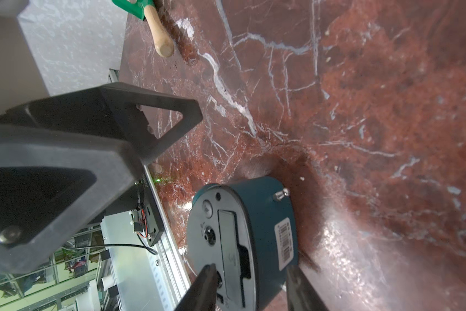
L/R offset to the barcode label at column 282, row 228 from the tips? Round it.
Right 2 centimeters.
From the fingertips, how far forward (along the gripper axis) is the barcode label at column 282, row 228? Round it.
Roughly 4 centimeters.
